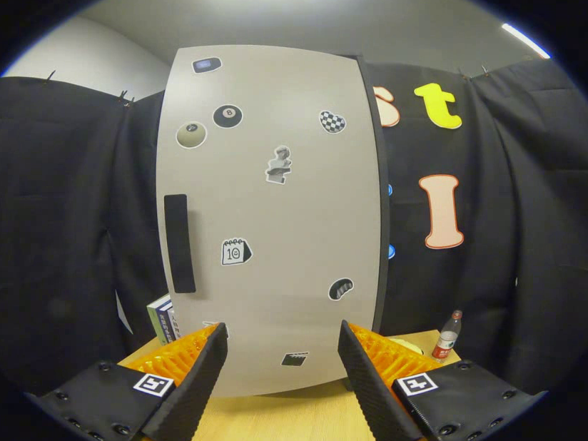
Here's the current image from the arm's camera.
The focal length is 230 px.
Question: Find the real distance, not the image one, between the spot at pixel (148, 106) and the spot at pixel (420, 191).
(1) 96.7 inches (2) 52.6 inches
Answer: (2)

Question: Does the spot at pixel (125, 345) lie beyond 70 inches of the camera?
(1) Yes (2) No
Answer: (2)

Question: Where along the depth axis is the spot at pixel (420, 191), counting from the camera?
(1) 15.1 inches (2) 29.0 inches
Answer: (2)

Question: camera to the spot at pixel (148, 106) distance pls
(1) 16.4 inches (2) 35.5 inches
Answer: (2)

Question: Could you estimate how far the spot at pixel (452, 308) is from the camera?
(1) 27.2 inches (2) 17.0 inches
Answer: (1)

